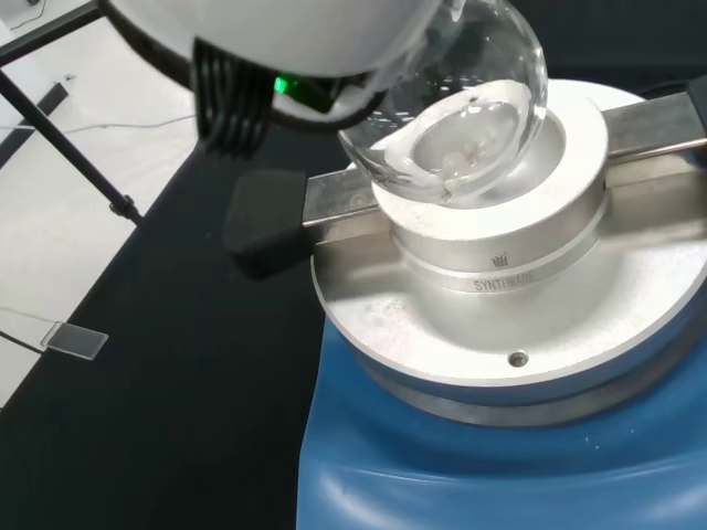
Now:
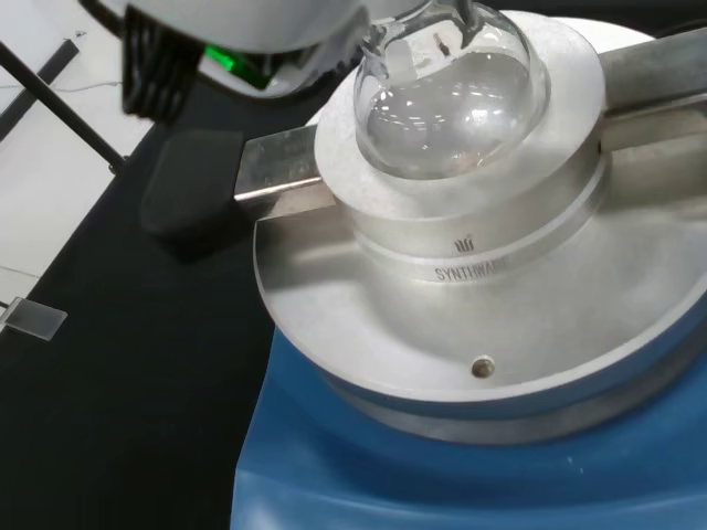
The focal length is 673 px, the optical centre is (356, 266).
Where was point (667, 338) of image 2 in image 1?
[664, 333]
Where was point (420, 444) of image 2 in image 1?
[458, 430]
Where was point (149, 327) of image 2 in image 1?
[189, 346]
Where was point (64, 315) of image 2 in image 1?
[105, 336]
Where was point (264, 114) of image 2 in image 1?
[287, 156]
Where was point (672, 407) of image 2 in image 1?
[667, 395]
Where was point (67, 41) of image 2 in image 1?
[57, 84]
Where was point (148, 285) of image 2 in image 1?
[186, 309]
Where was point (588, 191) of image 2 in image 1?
[596, 219]
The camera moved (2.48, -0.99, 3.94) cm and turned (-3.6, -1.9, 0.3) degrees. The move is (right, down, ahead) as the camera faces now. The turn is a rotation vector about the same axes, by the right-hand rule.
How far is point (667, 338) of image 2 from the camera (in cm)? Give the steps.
In image 1: (664, 333)
Lens distortion: small
Without the rotation = (664, 333) rotated by (3.6, 1.9, -0.3) degrees = (690, 290)
Parallax in y = 290 - 338 = -48 px
Pixels from centre = 290 - 266 = 24 px
Depth = (focal length * move down - pixels from centre * move ahead) / parallax = (673 * (-0.99) - 24 * 3.94) / (-48) = (-666.27 - 94.56) / (-48) = -760.83 / (-48) = 15.9 cm
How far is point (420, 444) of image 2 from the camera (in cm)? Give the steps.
In image 1: (458, 430)
Lens distortion: small
Without the rotation = (458, 430) rotated by (3.6, 1.9, -0.3) degrees = (480, 386)
Parallax in x = 480 - 420 = 60 px
Pixels from centre = 480 - 356 = 124 px
Depth = (focal length * move right - pixels from centre * move ahead) / parallax = (673 * 2.48 - 124 * 3.94) / 60 = (1669.04 - 488.56) / 60 = 1180.48 / 60 = 19.7 cm
